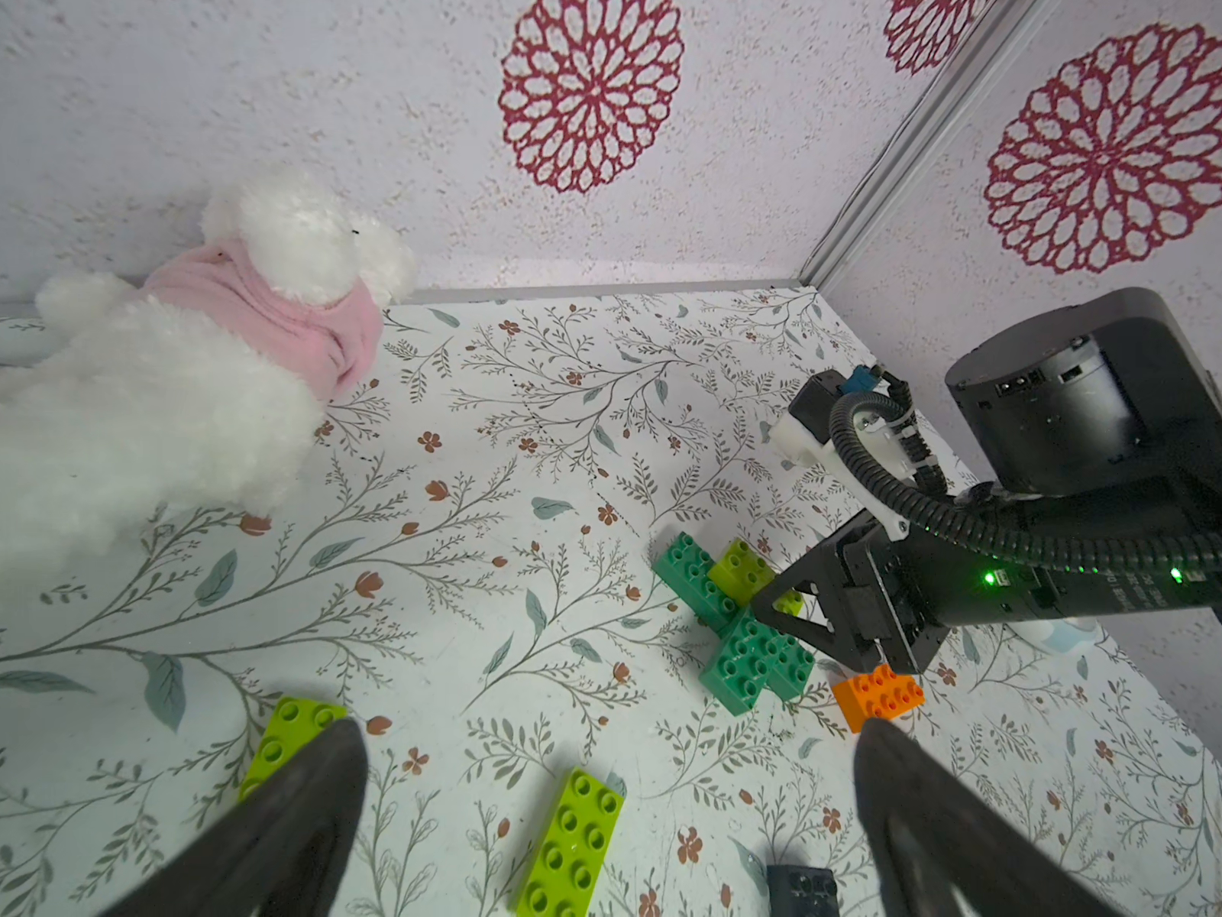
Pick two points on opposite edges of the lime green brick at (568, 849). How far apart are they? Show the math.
Physical size: about 3.3 cm
Edge pixels: (542, 840), (603, 861)
Apparent size = sqrt((603 - 542)^2 + (861 - 840)^2) = 65 px
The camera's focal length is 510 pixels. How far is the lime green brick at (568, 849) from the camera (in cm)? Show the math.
Distance from the camera = focal length * physical size / apparent size = 510 * 3.3 / 65 = 25.9 cm
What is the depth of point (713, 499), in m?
0.452
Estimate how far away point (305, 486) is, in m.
0.326
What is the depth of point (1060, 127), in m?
0.561
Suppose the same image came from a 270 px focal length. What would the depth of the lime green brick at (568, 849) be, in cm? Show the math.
Distance from the camera = focal length * physical size / apparent size = 270 * 3.3 / 65 = 13.7 cm
